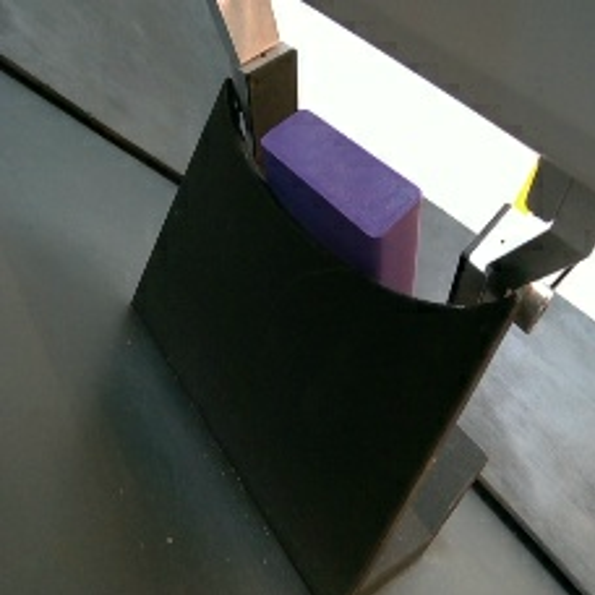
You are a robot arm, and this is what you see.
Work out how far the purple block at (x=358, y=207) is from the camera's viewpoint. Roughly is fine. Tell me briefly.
The depth is 11 centimetres.
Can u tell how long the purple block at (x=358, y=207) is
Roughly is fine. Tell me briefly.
It measures roughly 6 centimetres.
